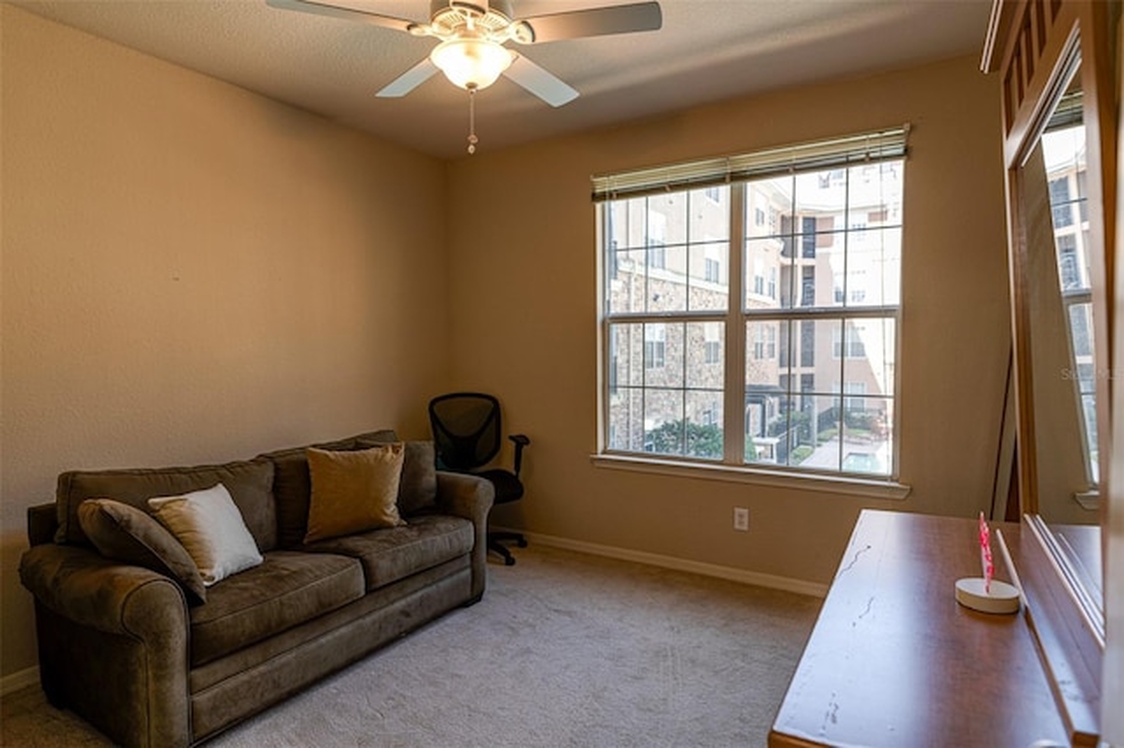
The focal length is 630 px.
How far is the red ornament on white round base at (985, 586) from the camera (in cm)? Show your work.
Endpoints: (979, 514), (1021, 607)
Actual size ≈ 21.0 cm
Size in the image = √((1021 − 979)² + (607 − 514)²) = 102 px
Distance = focal length × actual size ÷ size in the image = 630 × 21.0 ÷ 102 = 129.7 cm
